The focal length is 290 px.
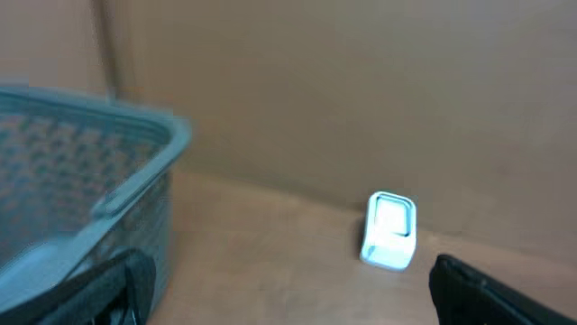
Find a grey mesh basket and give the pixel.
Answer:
[90,181]

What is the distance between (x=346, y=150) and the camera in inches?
24.97

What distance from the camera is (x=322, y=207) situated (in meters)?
0.68

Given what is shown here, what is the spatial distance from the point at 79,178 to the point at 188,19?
1.183 feet

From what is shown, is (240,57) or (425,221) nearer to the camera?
(240,57)

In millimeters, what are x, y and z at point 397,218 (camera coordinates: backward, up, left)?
(-568, -107, -209)

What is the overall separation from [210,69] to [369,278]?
0.52 meters

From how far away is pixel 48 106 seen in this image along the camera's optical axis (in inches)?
13.32

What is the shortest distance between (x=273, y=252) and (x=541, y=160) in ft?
1.75

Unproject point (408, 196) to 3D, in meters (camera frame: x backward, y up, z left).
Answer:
(-0.652, -0.073, -0.266)

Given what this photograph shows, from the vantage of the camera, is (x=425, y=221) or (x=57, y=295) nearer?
(x=57, y=295)

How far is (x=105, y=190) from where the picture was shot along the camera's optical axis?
1.374 feet

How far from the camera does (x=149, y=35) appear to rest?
0.61 metres

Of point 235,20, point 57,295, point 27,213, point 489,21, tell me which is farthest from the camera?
point 235,20

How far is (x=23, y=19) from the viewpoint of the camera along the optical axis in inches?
19.27

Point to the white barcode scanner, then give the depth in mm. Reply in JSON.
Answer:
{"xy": [389, 231], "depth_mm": 548}

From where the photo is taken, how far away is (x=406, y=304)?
1.631ft

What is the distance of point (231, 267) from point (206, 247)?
0.06 metres

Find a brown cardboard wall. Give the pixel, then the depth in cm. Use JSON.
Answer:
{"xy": [361, 90], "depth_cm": 56.3}

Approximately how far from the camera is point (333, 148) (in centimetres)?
64.0
